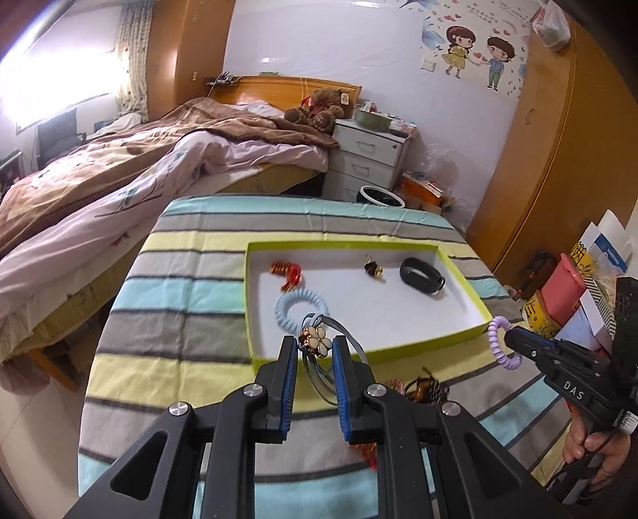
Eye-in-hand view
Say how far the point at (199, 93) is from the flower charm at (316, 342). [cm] 255.7cm
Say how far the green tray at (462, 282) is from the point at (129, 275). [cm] 44.0cm
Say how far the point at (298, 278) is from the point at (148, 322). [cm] 16.8cm
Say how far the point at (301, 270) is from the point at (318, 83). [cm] 177.1cm
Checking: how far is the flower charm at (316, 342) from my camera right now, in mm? 124mm
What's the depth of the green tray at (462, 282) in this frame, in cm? 30.0cm
